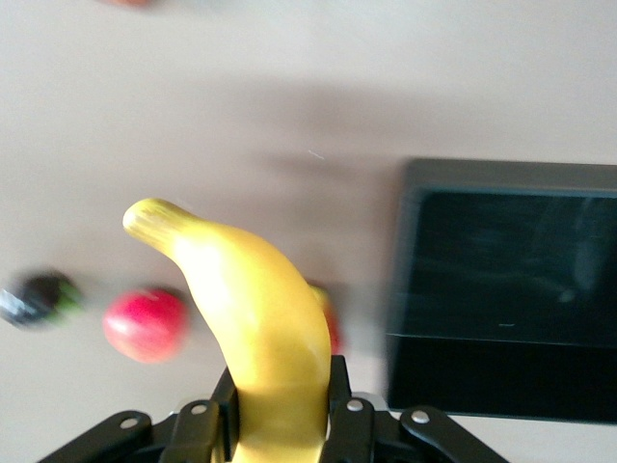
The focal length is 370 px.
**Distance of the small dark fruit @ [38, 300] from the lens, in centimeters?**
40.2 centimeters

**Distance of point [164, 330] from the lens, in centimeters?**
40.1 centimeters

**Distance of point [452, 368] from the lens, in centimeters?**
41.7 centimeters

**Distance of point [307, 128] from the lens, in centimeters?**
34.2 centimeters

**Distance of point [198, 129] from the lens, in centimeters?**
34.8 centimeters

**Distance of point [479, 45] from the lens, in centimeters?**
30.3 centimeters

